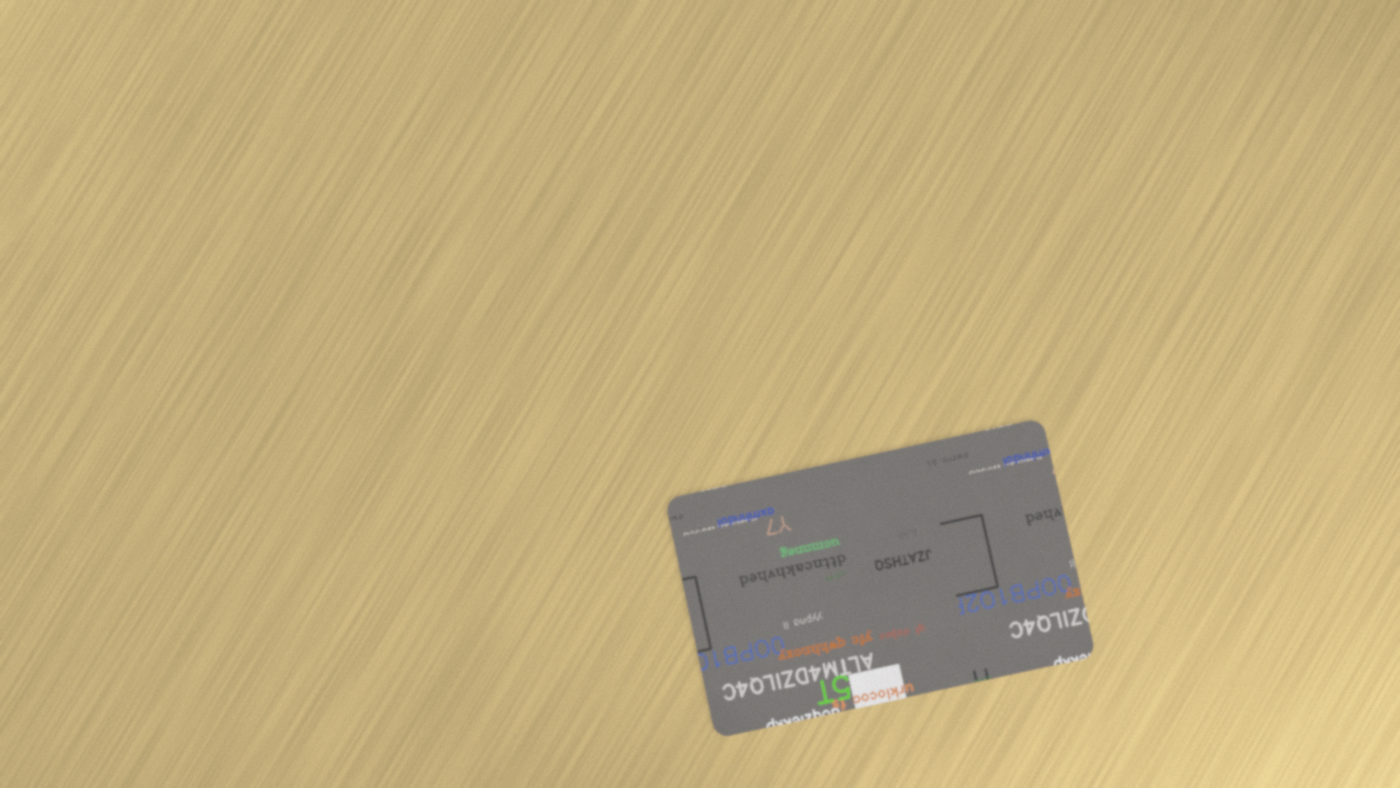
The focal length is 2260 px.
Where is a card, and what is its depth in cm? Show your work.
Location: (879, 578)
Endpoints: (690, 618), (1068, 537)
Span in the image = √((1068 - 690)² + (618 - 537)²) = 387 px
True span ≈ 8.6 cm
Depth = focal length · true span / span in the image = 2260 · 8.6 / 387 = 50.2 cm
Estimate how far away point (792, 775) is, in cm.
49.8
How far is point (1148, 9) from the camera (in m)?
0.511
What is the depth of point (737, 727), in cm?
49.8
